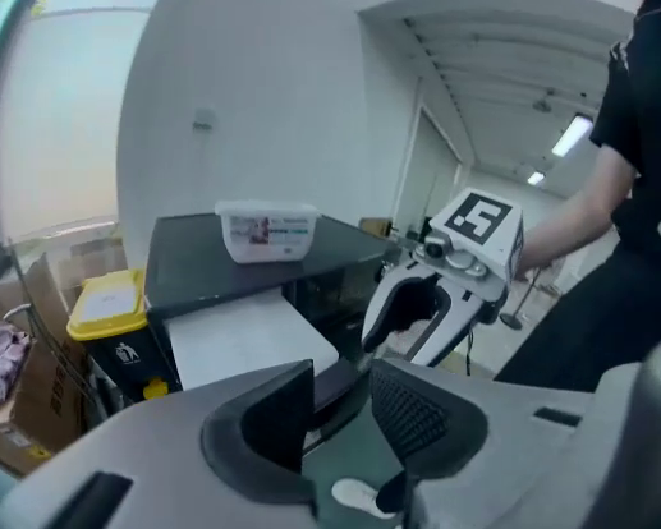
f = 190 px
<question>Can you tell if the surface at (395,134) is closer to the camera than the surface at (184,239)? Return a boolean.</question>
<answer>False</answer>
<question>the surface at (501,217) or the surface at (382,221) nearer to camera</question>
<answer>The surface at (501,217)</answer>
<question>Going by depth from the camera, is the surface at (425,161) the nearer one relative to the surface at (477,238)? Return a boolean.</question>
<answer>False</answer>
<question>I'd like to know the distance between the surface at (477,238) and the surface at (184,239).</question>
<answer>Approx. 20.1 in</answer>
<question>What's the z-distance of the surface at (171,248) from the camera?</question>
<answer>Approx. 12.7 in</answer>
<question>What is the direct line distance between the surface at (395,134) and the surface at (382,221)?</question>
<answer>Approx. 35.2 in</answer>
